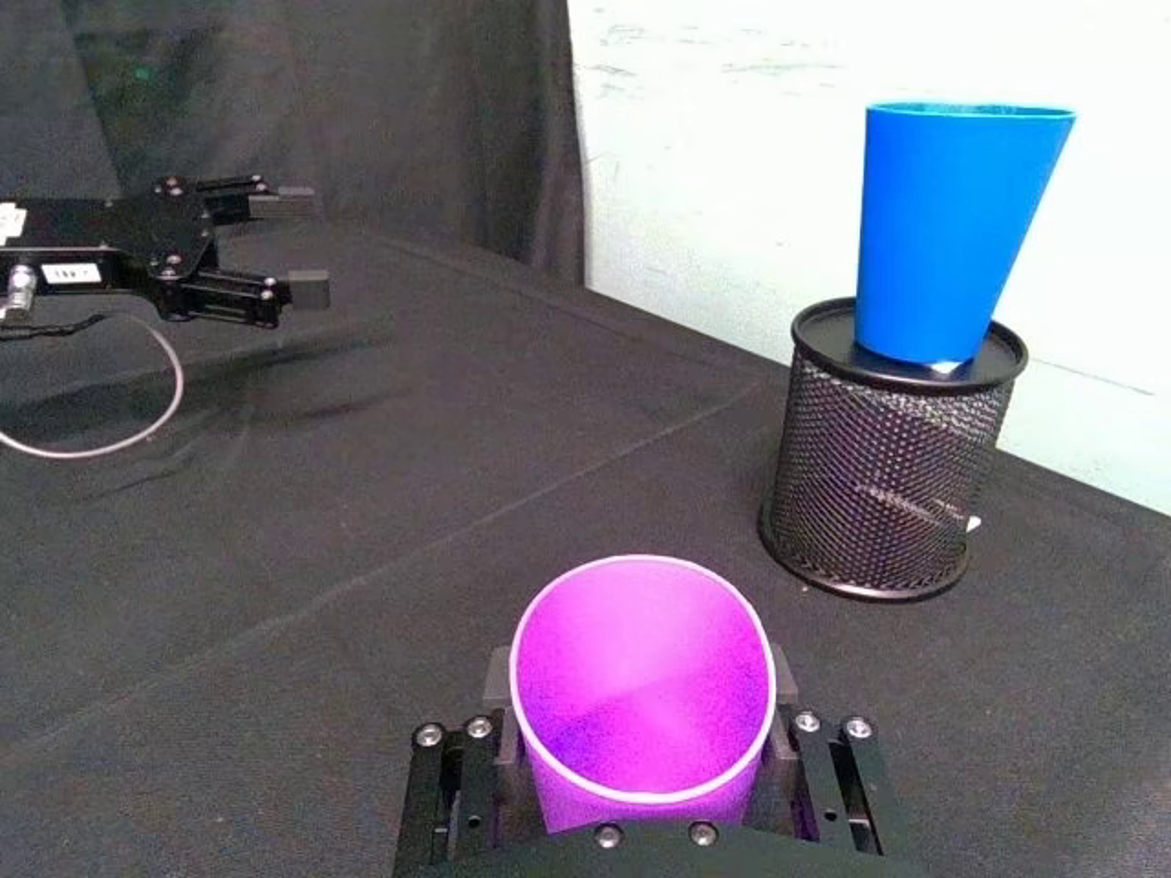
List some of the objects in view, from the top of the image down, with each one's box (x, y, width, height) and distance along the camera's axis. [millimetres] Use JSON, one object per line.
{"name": "blue cup", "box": [856, 102, 218, 262], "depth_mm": 219}
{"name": "black mesh pen holder", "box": [759, 298, 267, 304], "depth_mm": 255}

